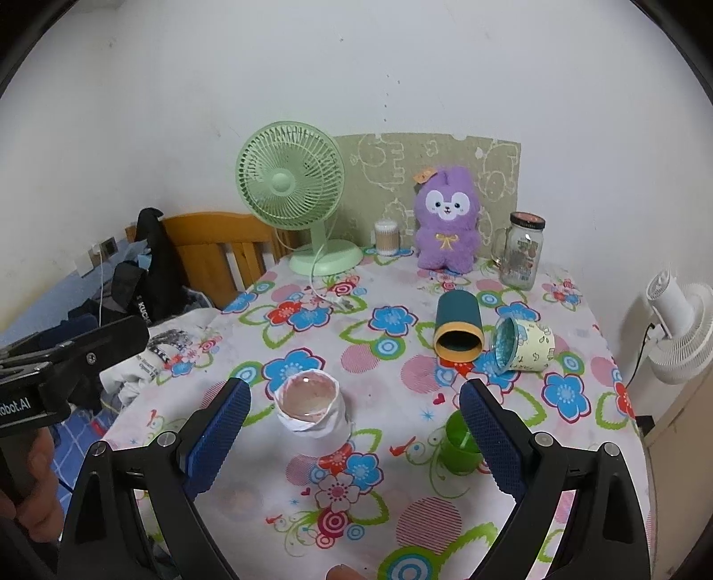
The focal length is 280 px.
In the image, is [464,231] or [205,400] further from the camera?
[464,231]

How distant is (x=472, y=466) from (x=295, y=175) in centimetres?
48.5

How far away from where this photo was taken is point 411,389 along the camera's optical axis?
0.314 m

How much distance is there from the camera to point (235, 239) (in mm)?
768

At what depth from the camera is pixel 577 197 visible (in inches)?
17.18

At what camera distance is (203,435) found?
2.80 inches

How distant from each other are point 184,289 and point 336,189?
812mm

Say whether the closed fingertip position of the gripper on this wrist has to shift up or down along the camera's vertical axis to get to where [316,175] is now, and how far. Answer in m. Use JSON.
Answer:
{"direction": "up", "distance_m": 0.259}

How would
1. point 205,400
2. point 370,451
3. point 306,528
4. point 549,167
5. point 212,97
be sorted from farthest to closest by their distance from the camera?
point 212,97, point 549,167, point 205,400, point 370,451, point 306,528

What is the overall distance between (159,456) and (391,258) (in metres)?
0.603

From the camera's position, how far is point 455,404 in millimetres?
286

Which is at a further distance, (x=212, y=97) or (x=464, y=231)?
(x=212, y=97)

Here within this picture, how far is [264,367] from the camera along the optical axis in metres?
0.364

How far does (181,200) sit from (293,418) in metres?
0.945

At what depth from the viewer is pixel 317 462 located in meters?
0.244

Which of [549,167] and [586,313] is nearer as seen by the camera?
[586,313]

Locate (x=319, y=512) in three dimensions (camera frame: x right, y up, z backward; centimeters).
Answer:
(-3.2, -19.0, -19.8)

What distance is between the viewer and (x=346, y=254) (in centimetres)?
61.1

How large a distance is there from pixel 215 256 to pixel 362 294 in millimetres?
613

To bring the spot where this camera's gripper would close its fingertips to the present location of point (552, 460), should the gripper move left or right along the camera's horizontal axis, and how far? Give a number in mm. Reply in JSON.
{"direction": "right", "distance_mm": 56}

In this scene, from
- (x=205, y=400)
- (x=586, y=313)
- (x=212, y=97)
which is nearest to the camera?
(x=205, y=400)

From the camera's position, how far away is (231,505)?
0.198 metres

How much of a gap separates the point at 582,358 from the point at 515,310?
14.9 cm

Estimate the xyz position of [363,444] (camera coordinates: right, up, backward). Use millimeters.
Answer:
(10, -144, -259)

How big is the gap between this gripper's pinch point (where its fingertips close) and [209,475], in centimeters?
8.1

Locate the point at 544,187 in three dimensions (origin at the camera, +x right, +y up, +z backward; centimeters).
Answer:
(42.4, 26.3, -46.1)

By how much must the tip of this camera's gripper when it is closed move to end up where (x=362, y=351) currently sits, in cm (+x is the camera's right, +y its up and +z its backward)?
(1.0, -2.7, -24.5)
